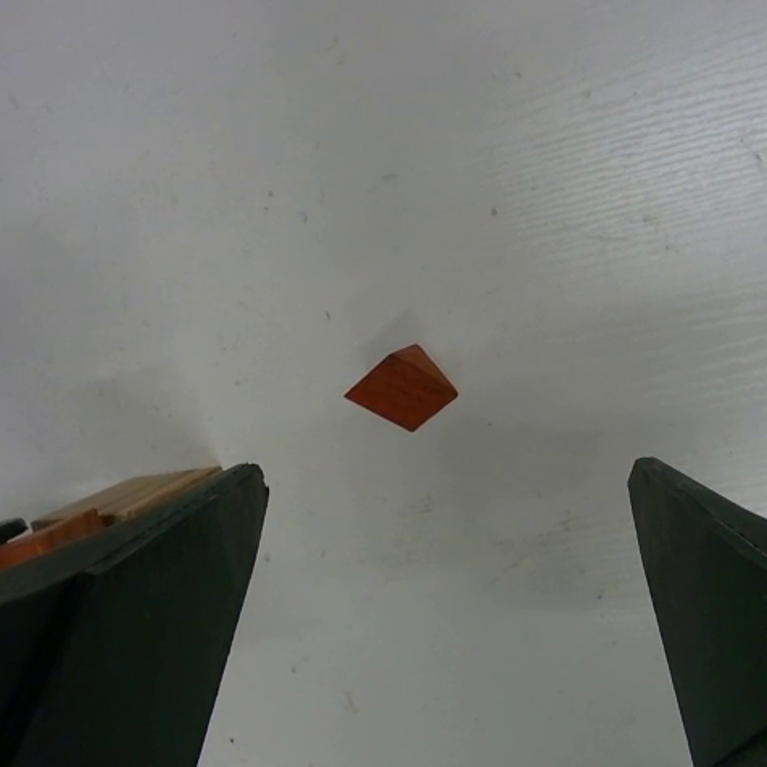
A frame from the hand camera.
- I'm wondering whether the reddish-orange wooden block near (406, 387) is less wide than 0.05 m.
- Yep.
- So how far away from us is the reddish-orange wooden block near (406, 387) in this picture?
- 26.4 cm.
